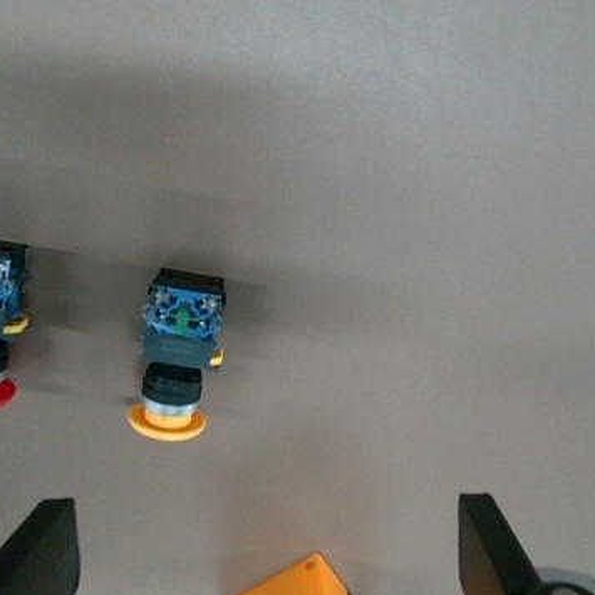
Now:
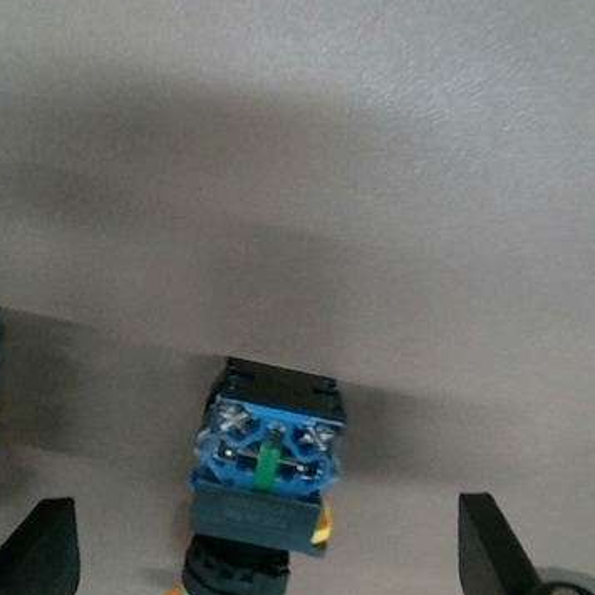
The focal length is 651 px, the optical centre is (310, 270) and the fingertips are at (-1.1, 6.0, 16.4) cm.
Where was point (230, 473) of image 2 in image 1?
[162, 326]
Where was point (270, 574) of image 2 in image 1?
[188, 381]
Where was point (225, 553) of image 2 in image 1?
[163, 372]
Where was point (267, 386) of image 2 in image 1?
[180, 279]
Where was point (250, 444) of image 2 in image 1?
[172, 310]
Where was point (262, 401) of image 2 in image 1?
[177, 286]
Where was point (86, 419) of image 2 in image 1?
[83, 308]
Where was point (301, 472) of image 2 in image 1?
[202, 325]
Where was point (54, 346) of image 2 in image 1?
[61, 266]
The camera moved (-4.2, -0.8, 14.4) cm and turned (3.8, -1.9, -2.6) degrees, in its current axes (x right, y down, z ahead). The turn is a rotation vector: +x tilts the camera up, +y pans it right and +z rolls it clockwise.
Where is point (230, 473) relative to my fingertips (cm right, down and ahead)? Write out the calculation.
In image 1: (162, 326)
Lens distortion: small
Corrected for the turn = (162, 326) rotated by (-3.8, 1.9, 2.6) degrees = (180, 363)
Disparity in y = 363 - 473 = -110 px
Pixels from centre = 363 - 270 = 93 px
Depth = (focal length * move down - pixels from centre * move ahead) / disparity = (651 * (-0.8) - 93 * 14.4) / (-110) = (-520.8 - 1339.2) / (-110) = -1860 / (-110) = 16.9 cm
Right of the camera = (x - centre x) * depth / focal length = (230 - 310) * 16.9 / 651 = -2.1 cm
Down from the camera = (y - centre y) * depth / focal length = (473 - 270) * 16.9 / 651 = 5.3 cm
From the fingertips = (right, down, depth) - fingertips = (-2.1, 5.3, 16.9) - (-1.1, 6.0, 16.4) = (-1.0, -0.7, 0.5) cm
Between the fingers? maybe
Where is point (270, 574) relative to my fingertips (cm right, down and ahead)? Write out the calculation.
In image 1: (188, 381)
Lens distortion: small
Corrected for the turn = (188, 381) rotated by (-3.8, 1.9, 2.6) degrees = (203, 420)
Disparity in y = 420 - 574 = -154 px
Pixels from centre = 420 - 270 = 150 px
Depth = (focal length * move down - pixels from centre * move ahead) / disparity = (651 * (-0.8) - 150 * 14.4) / (-154) = (-520.8 - 2160) / (-154) = -2680.8 / (-154) = 17.4 cm
Right of the camera = (x - centre x) * depth / focal length = (270 - 310) * 17.4 / 651 = -1.1 cm
Down from the camera = (y - centre y) * depth / focal length = (574 - 270) * 17.4 / 651 = 8.1 cm
From the fingertips = (right, down, depth) - fingertips = (-1.1, 8.1, 17.4) - (-1.1, 6.0, 16.4) = (0.0, 2.1, 1.0) cm
Between the fingers? no
